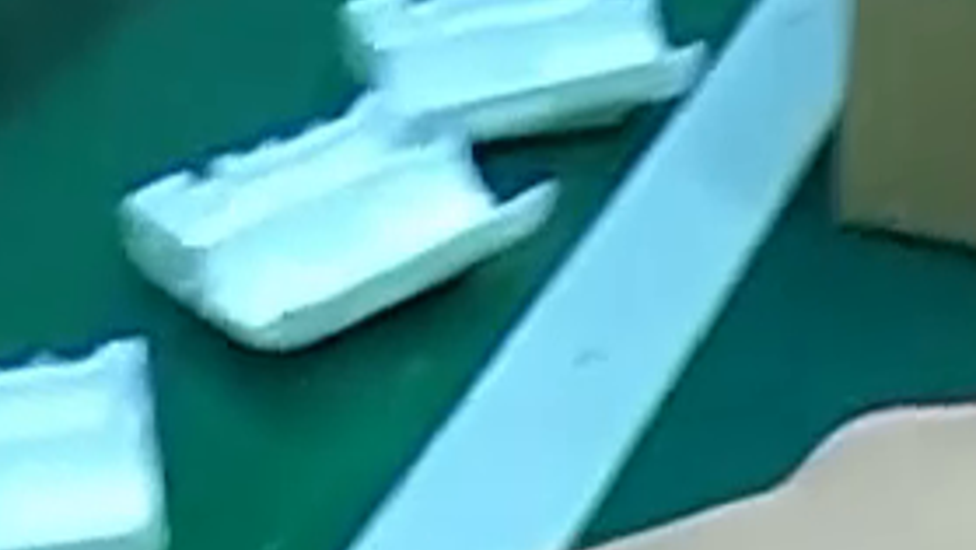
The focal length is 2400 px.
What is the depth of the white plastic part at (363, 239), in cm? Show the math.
Edges: (206, 321), (555, 183)
Real size: about 9.2 cm
Size in the image = sqrt((555 - 206)^2 + (321 - 183)^2) = 375 px
Distance from the camera = focal length * real size / size in the image = 2400 * 9.2 / 375 = 58.9 cm
